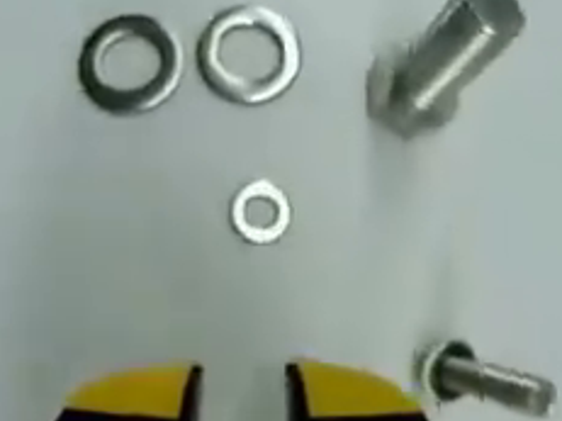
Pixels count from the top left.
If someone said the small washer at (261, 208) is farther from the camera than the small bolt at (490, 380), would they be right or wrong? Right
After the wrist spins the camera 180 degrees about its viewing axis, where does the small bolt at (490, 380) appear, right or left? Left
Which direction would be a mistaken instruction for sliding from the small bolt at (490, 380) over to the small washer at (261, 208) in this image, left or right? Right
